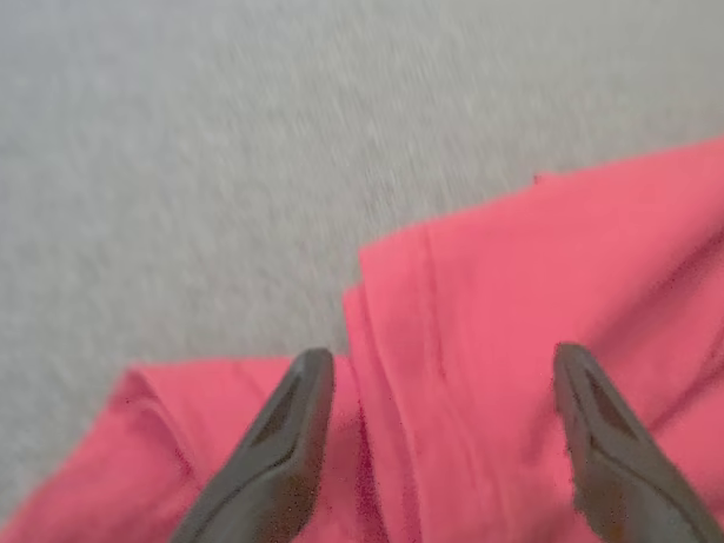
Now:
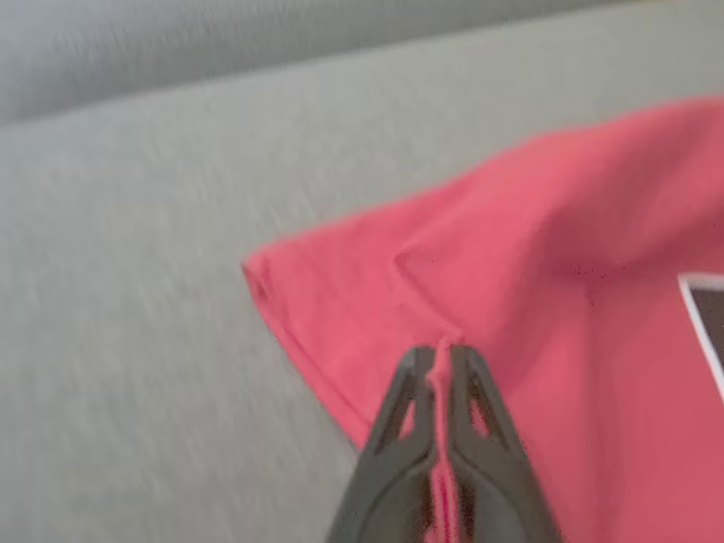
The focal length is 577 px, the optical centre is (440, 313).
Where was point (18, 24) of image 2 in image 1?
out of view
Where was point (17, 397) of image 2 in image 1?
[143, 40]
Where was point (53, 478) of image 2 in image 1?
[163, 88]
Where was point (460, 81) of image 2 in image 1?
out of view
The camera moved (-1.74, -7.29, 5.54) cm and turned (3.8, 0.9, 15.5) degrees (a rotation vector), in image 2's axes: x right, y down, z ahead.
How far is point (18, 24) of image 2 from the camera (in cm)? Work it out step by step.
Same point in image 1: out of view, so can't triangulate
Estimated depth ≈ 37.9 cm
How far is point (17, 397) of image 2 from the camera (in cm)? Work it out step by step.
Same point in image 1: (143, 40)
Lens distortion: too large to triangulate
Estimated depth ≈ 14.6 cm
